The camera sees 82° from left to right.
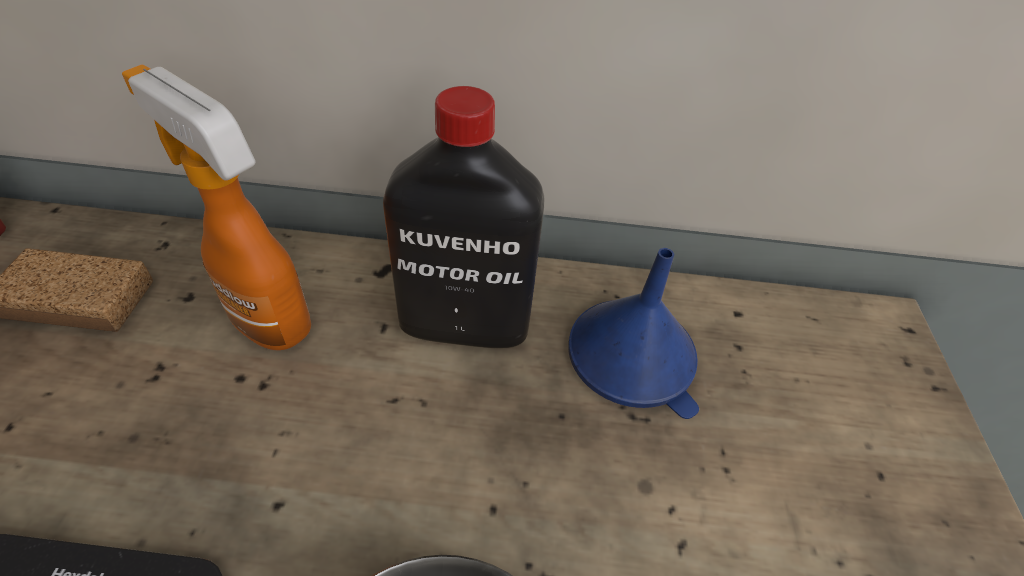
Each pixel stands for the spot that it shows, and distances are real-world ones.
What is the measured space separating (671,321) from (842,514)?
189 millimetres

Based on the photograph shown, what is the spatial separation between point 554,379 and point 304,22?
0.35 meters

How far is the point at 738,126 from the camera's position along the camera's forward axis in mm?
488

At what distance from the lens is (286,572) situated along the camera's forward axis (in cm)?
39.2

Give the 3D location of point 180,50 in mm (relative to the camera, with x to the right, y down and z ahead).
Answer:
(-274, -196, 487)

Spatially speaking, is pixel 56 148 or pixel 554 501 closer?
pixel 554 501

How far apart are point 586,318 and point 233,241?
29.5cm

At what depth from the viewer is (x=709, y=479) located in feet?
1.49

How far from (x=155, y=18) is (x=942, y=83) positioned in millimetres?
613

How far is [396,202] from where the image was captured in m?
0.41

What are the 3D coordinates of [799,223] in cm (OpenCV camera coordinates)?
(27.1, -6.1, 55.5)

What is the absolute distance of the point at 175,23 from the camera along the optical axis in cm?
47.0

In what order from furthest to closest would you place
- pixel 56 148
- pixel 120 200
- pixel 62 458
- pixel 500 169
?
pixel 120 200
pixel 56 148
pixel 62 458
pixel 500 169

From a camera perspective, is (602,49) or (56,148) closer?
(602,49)

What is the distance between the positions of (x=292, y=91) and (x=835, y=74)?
0.44 meters

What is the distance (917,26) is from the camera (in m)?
0.42

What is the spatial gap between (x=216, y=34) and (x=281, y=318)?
0.768 feet

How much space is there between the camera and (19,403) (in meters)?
0.46

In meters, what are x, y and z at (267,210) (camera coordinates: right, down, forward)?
(-0.251, -0.079, 0.604)

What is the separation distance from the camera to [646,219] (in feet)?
1.87

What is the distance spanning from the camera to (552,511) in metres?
0.43

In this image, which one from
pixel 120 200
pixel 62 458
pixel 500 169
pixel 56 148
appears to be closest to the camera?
pixel 500 169

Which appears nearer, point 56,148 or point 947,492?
point 947,492
